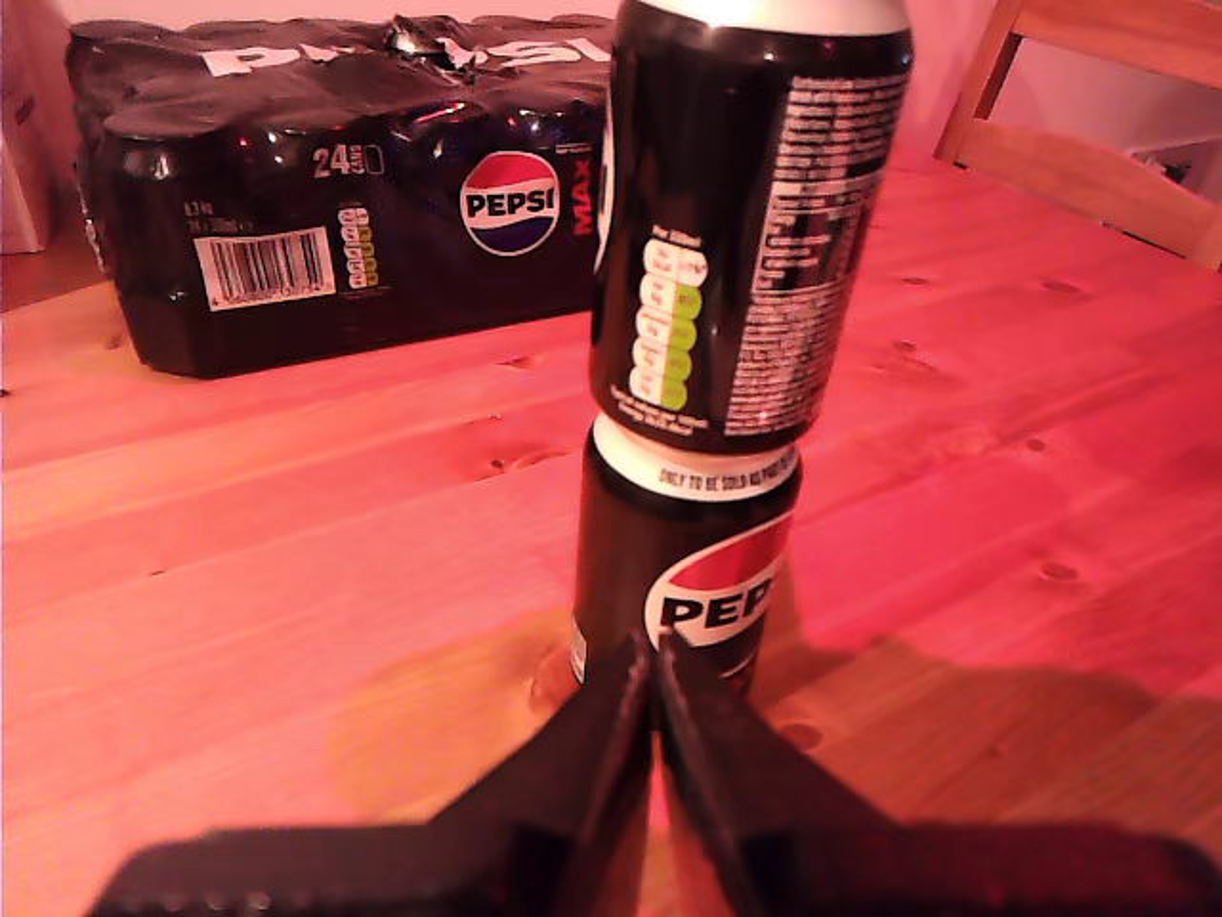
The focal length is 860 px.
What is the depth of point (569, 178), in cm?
49.1
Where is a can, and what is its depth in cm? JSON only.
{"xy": [753, 119], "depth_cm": 16.6}
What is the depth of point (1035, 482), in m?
0.43
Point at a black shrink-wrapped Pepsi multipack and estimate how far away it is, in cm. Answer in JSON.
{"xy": [308, 190], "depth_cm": 42.1}
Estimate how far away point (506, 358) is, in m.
0.49
